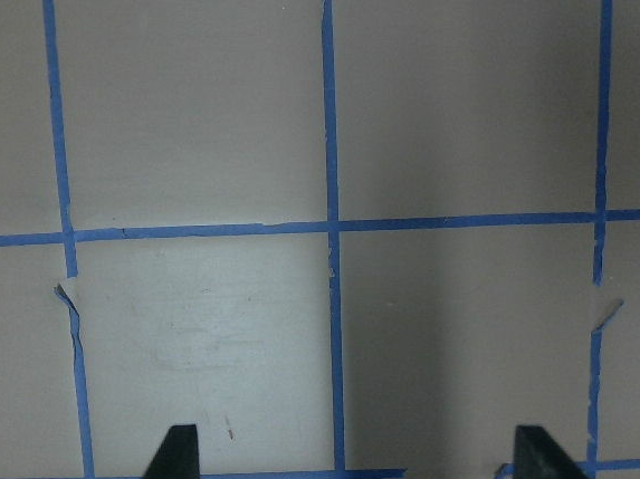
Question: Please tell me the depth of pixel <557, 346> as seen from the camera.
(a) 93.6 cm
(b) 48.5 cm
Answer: (b)

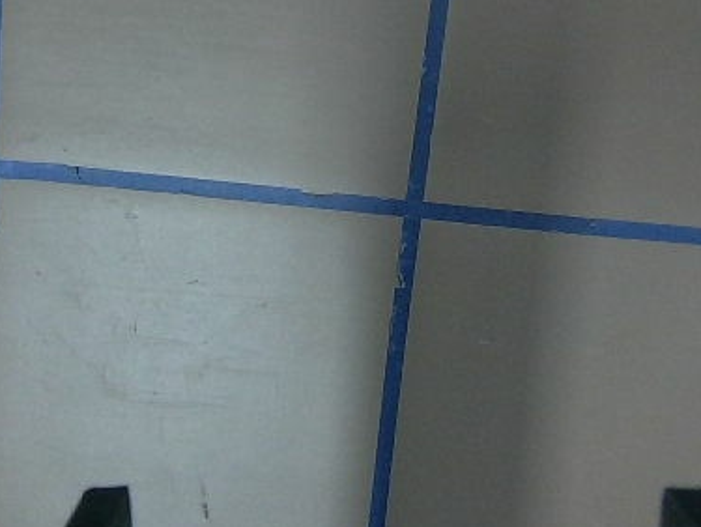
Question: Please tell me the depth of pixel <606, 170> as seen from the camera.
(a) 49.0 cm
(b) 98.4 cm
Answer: (a)

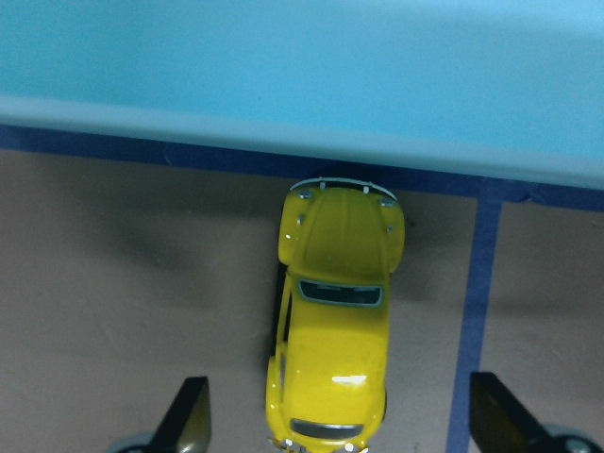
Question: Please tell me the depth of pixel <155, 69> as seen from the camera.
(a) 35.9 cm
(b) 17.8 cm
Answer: (b)

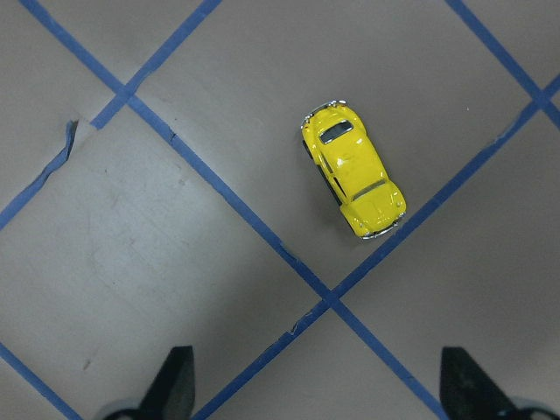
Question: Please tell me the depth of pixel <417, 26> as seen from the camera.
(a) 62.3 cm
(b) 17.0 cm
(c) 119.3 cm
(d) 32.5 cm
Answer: (d)

